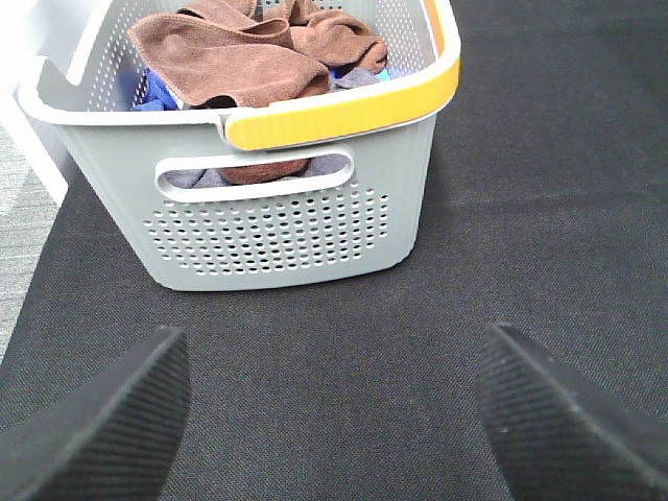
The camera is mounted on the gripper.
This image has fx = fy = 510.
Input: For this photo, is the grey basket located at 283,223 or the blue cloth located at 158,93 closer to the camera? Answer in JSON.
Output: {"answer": "grey basket"}
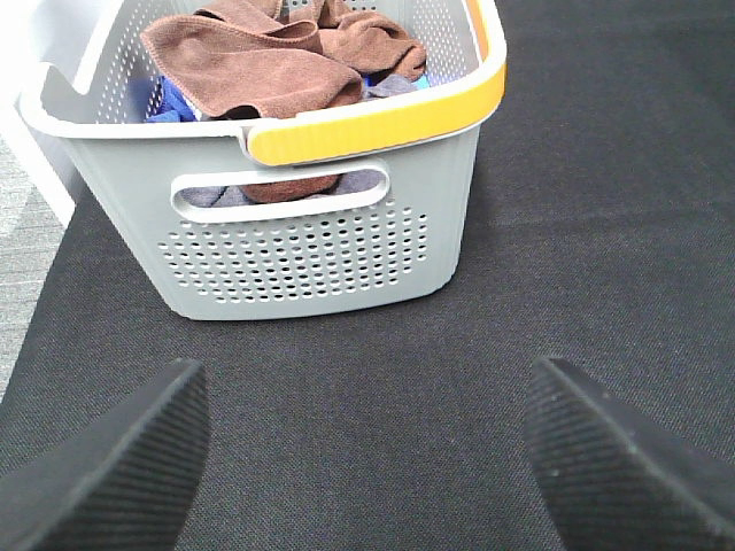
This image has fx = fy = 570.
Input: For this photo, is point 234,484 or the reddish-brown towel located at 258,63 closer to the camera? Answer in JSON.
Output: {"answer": "point 234,484"}
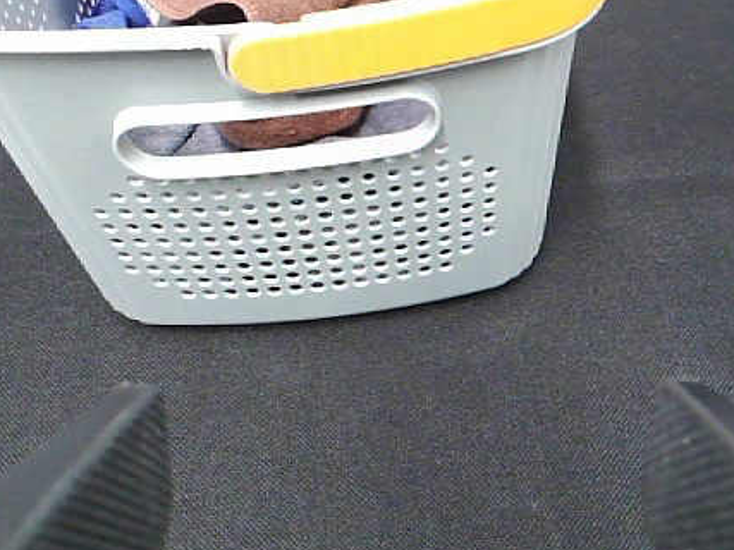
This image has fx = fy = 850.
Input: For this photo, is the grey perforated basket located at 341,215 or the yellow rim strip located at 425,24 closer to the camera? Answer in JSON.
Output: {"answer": "yellow rim strip"}
